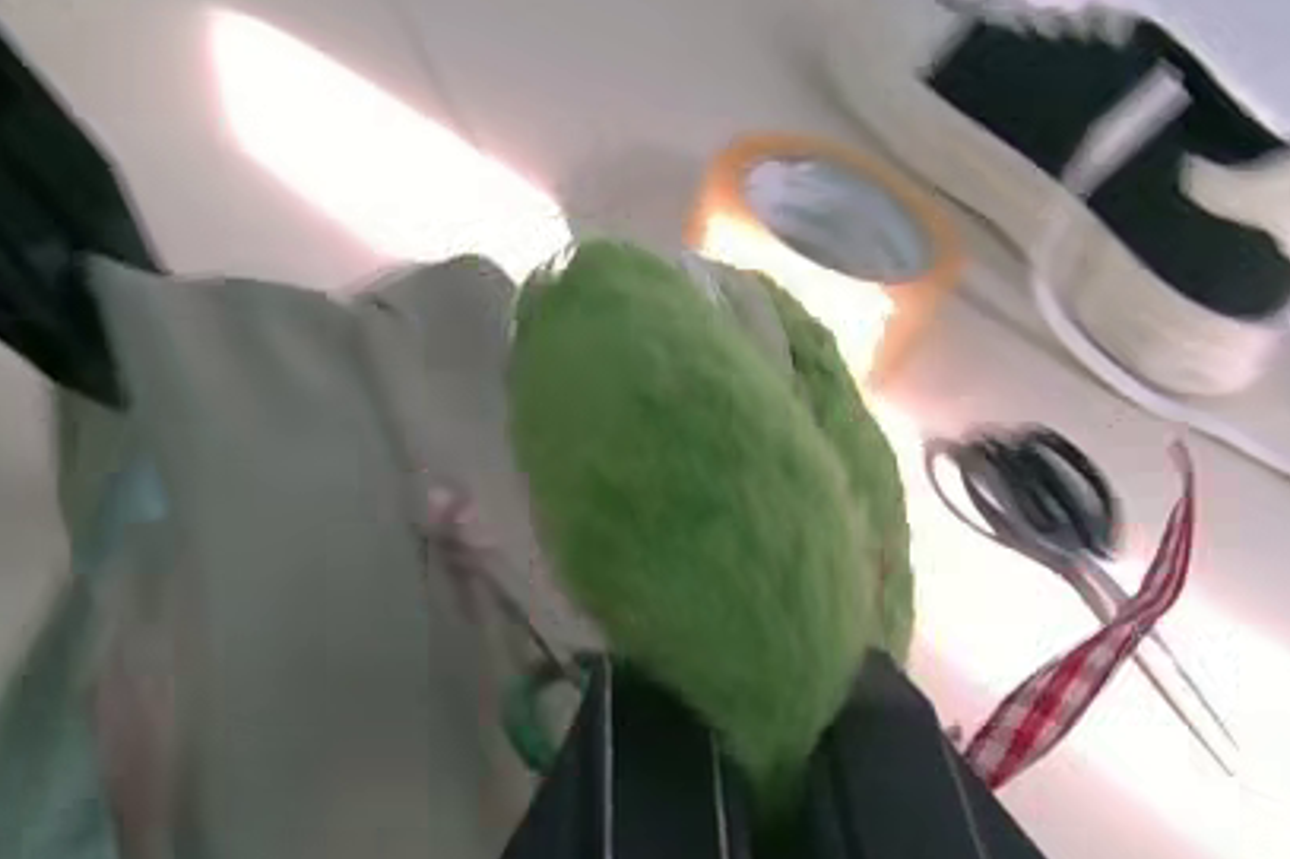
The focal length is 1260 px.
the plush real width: 3.5 cm
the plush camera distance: 7.4 cm
